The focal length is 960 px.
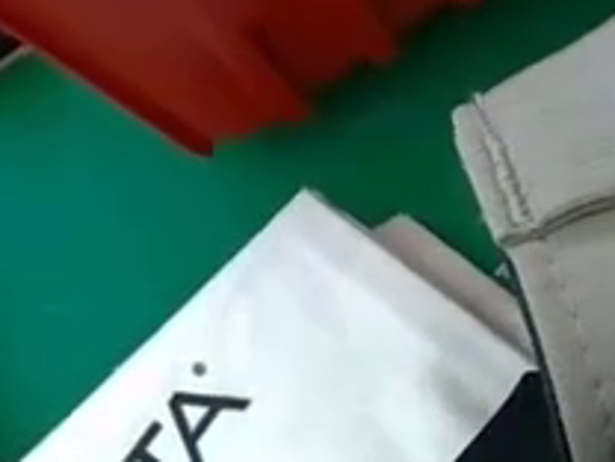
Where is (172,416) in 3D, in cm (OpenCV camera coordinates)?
(-3.7, 5.3, 28.1)

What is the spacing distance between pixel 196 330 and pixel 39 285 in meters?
0.079

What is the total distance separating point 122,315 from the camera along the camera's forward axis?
32.4 centimetres

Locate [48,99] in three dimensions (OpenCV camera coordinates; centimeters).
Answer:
(-9.0, -4.7, 35.8)

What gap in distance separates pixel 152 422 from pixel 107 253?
0.237 feet

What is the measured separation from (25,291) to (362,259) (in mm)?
127

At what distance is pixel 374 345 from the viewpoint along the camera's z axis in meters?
0.271

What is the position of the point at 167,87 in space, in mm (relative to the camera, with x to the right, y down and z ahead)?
(-37, -39, 271)

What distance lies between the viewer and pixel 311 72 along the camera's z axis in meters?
0.288

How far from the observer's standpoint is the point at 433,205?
294 millimetres

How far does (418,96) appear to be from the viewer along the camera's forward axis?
30.6cm

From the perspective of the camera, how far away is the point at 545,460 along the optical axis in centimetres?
7.8

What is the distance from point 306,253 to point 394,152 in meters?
0.047

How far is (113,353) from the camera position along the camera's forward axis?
0.321m

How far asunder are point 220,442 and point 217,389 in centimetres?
1.5

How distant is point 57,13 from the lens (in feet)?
0.739

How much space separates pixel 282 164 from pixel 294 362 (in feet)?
0.238

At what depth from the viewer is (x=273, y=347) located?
0.278 m
